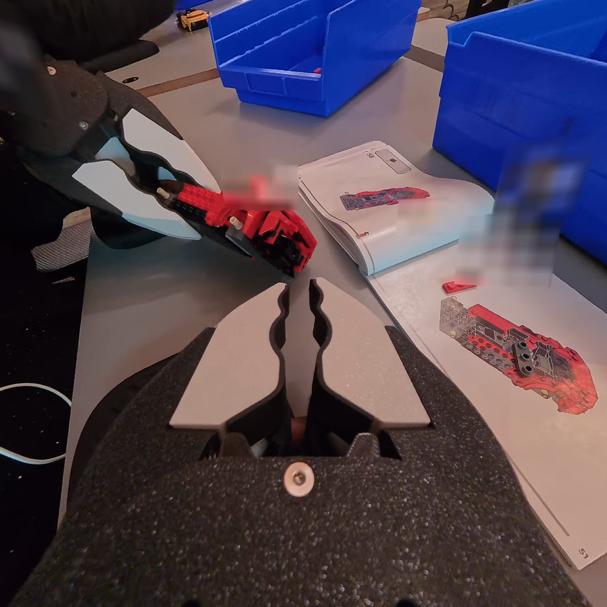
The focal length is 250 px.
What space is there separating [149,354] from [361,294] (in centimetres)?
17.3

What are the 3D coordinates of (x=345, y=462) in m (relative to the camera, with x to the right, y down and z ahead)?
(0.009, 0.033, 0.052)

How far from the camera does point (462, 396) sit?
2.76 inches

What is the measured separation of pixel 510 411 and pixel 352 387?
0.450 ft

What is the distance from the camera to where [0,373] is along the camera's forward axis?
0.580 ft

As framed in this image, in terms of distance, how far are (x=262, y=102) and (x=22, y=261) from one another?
38.8 cm

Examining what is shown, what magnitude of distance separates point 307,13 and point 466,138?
0.460 m

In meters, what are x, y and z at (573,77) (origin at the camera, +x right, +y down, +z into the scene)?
(0.171, -0.143, 0.161)

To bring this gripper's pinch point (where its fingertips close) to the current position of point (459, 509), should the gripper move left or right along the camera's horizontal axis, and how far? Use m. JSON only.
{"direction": "right", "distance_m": 0.030}

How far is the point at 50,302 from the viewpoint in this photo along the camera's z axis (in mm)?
234

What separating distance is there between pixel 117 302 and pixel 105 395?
0.096m

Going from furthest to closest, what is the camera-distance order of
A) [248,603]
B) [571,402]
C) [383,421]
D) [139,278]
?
[139,278], [571,402], [383,421], [248,603]

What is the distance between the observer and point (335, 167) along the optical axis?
302 millimetres

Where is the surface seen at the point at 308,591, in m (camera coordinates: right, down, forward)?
(0.001, 0.043, 0.038)

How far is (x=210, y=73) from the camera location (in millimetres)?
524

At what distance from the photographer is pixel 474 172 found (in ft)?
0.866

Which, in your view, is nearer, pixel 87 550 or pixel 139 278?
pixel 87 550

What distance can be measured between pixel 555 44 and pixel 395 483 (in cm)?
44.8

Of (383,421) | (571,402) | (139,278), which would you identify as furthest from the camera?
(139,278)

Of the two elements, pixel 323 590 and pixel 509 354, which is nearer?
pixel 323 590

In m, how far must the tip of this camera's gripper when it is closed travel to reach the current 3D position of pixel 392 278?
0.099

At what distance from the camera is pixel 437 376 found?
0.248 ft

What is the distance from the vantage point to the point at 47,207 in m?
0.260

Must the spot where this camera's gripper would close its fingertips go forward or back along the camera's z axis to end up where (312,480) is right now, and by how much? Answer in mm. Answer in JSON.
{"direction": "back", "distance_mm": 94}

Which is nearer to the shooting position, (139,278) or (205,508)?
(205,508)

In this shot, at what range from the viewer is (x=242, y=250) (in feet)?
0.687

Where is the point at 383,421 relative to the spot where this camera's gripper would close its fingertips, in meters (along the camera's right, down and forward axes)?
(0.022, 0.039, -0.080)
